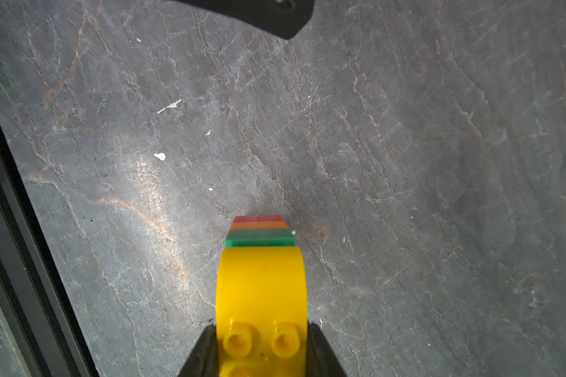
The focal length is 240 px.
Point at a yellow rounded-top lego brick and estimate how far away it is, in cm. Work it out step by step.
Position in the image: (262, 297)
Opposite edges: (216, 330), (306, 330)
Apparent size = 306 − 216 = 90 px
Physical size ≈ 3.1 cm
Depth = focal length × physical size / apparent size = 240 × 3.1 / 90 = 8.3 cm
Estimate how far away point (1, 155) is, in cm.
22.2
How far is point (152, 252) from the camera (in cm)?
23.8
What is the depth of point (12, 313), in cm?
24.0
